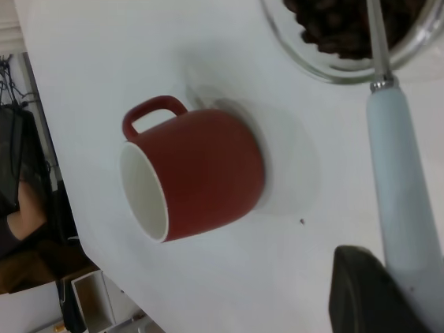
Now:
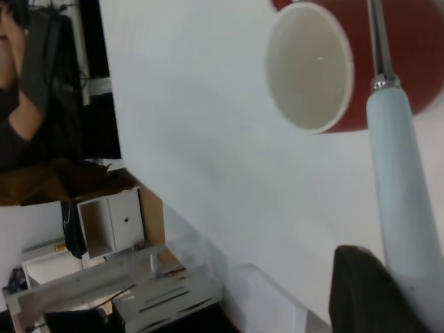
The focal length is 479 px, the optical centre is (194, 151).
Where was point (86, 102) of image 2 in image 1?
[54, 188]
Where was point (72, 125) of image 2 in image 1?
[51, 208]
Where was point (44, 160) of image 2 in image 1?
[28, 245]
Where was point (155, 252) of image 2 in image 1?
[144, 324]
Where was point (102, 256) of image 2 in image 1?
[102, 332]
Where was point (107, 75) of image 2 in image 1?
hidden
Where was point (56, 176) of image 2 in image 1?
[41, 259]
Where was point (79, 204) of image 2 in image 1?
[73, 282]
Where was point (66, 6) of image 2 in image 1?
[27, 103]
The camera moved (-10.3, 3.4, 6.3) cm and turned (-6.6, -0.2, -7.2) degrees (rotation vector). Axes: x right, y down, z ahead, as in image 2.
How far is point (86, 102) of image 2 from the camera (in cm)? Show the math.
Same point in image 1: (54, 188)
Lens distortion: small
With the camera's turn undone = (54, 188) rotated by (6.6, 0.2, 7.2) degrees = (56, 115)
Disparity in x = 56 - 86 = -30 px
Pixels from centre = 56 - 194 = -138 px
Depth = (focal length · move right - pixels from centre · move ahead) / disparity = (479 · (-10.3) - (-138) · 6.3) / (-30) = (-4933.7 - (-869.4)) / (-30) = -4064.3 / (-30) = 135.5 cm
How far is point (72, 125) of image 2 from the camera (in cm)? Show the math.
Same point in image 1: (51, 208)
Lens distortion: small
With the camera's turn undone = (51, 208) rotated by (6.6, 0.2, 7.2) degrees = (51, 135)
Disparity in x = 51 - 72 = -21 px
Pixels from centre = 51 - 194 = -143 px
Depth = (focal length · move right - pixels from centre · move ahead) / disparity = (479 · (-10.3) - (-143) · 6.3) / (-21) = (-4933.7 - (-900.9)) / (-21) = -4032.8 / (-21) = 192.0 cm
